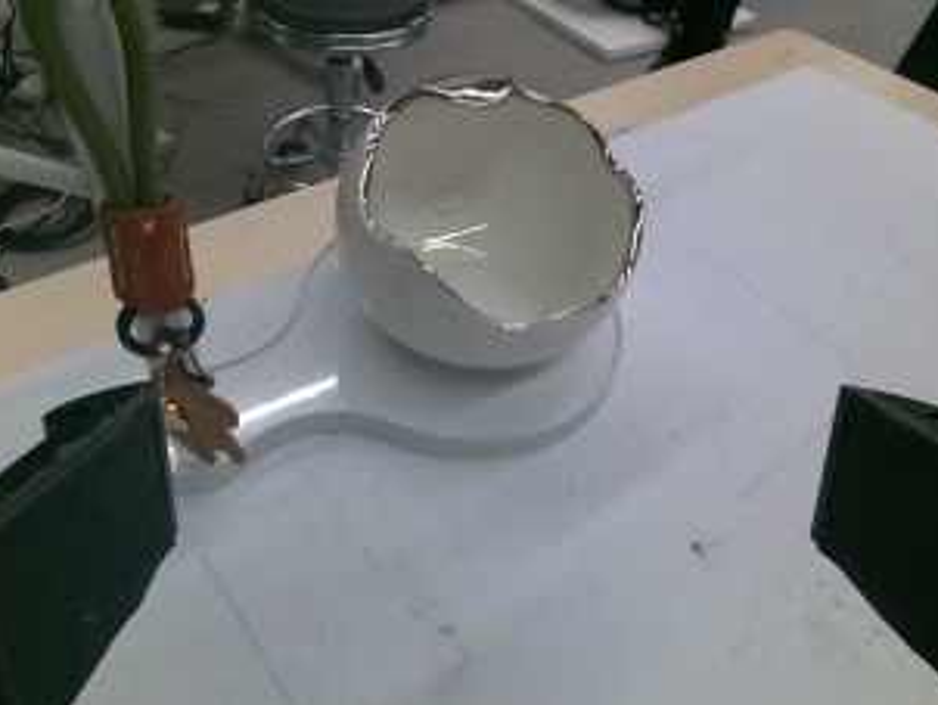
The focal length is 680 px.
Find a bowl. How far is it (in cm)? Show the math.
Position in the image: (492, 209)
Opposite edges: (421, 352), (547, 100)
Size in the image = √((547 − 421)² + (352 − 100)²) = 282 px
Actual size ≈ 13.2 cm
Depth = focal length × actual size ÷ size in the image = 680 × 13.2 ÷ 282 = 31.8 cm
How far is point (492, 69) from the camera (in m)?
1.97
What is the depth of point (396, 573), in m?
0.27
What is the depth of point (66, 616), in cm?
6.8
